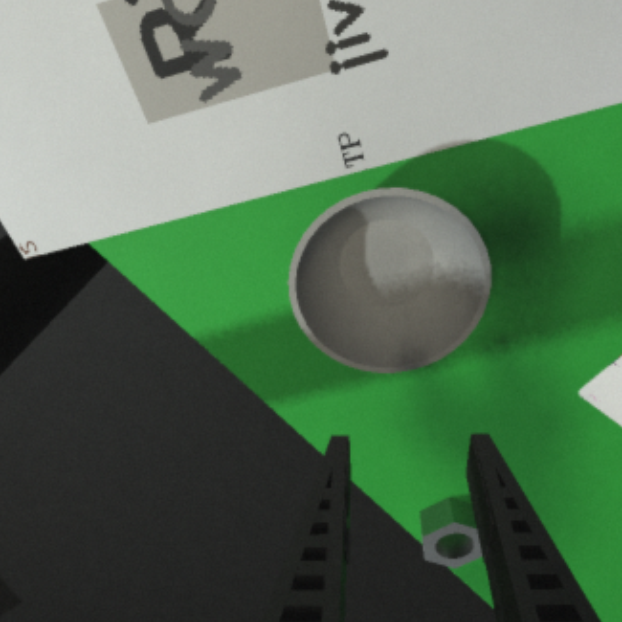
The segment joining the nut at (x=444, y=523) and the bowl at (x=389, y=280) has a length of 158 mm.
The z-distance from the camera to the nut at (x=444, y=523) is 312 mm.
The range from the camera to the bowl at (x=389, y=280) is 256 mm.
From the spot at pixel (x=404, y=441) to the spot at pixel (x=266, y=490) it is 1264 mm.
The distance from the camera to the spot at pixel (x=266, y=490) comes out to 1484 mm.
Of the spot at pixel (x=404, y=441) and the spot at pixel (x=119, y=444), the one with the larger depth is the spot at pixel (x=119, y=444).
